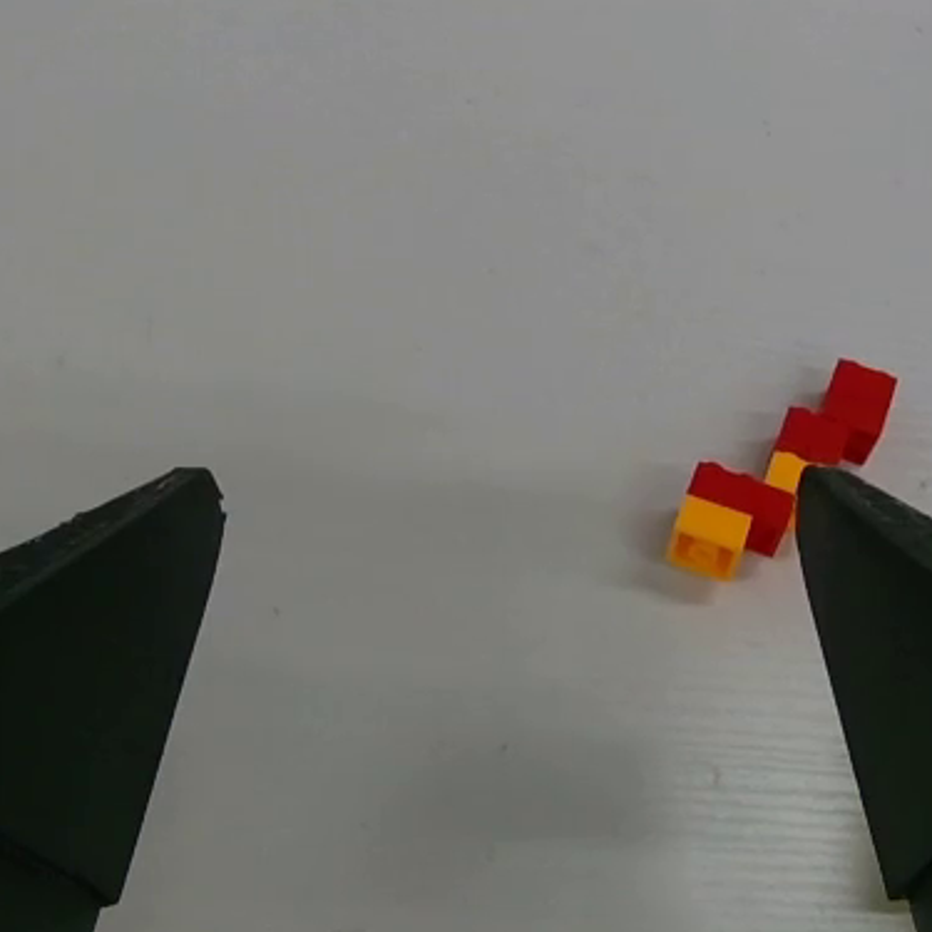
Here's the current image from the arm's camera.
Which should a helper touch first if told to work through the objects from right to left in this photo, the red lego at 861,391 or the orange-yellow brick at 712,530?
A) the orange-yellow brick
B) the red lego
B)

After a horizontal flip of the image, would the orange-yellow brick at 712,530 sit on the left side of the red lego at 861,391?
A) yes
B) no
B)

